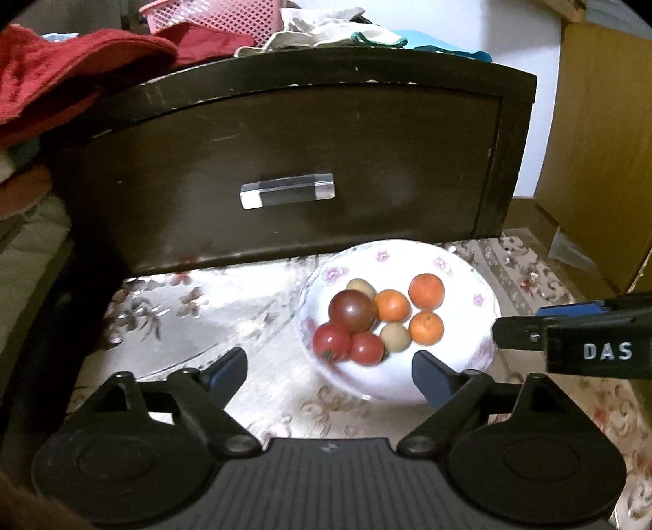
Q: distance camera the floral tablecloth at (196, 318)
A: 11.7 in or so.
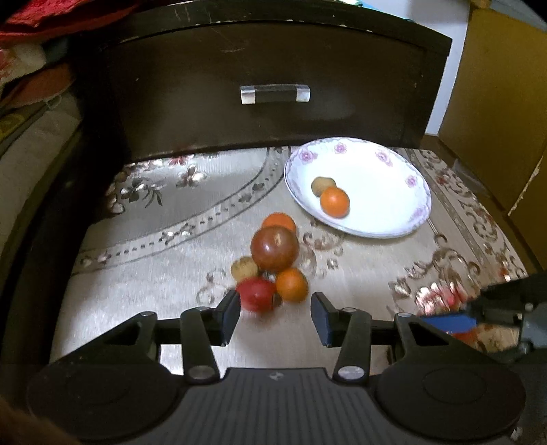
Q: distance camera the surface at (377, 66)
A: 10.7 in or so.
